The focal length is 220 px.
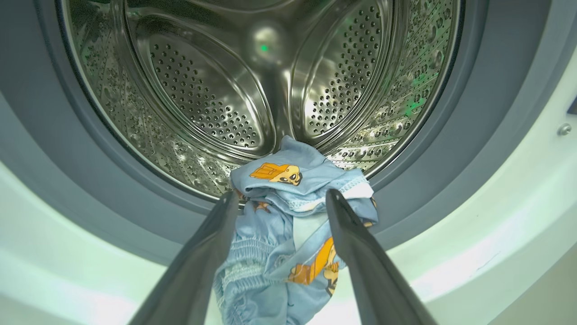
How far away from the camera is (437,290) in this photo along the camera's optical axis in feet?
0.677

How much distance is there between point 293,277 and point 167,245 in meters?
0.097

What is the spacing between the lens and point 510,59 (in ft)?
0.413

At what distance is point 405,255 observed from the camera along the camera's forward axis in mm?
198

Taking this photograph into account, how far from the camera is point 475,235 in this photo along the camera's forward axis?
0.190 m

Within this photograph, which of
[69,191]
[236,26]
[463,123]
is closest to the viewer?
[69,191]

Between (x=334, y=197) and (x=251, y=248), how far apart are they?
3.23 inches

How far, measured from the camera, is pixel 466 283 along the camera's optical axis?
0.204m

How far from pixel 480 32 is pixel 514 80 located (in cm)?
4.1

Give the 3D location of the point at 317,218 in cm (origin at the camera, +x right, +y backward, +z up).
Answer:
(2.1, -16.4, -4.6)

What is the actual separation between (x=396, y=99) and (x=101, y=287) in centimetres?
45.6

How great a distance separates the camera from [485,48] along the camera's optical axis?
0.140 meters

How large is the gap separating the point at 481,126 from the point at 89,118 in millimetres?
278

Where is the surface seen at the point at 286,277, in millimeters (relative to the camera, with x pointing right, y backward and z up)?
(-2, -129, -71)

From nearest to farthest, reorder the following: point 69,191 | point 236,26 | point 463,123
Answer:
point 69,191 < point 463,123 < point 236,26

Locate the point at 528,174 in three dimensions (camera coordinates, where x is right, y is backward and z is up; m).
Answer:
(0.187, -0.164, -0.014)

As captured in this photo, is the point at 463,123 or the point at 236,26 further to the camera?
the point at 236,26

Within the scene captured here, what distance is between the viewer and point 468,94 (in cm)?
15.5

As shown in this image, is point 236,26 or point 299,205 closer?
point 299,205

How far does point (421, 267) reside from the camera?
0.205 metres

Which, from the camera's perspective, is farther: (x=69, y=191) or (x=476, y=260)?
(x=476, y=260)

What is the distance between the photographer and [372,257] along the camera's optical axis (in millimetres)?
66
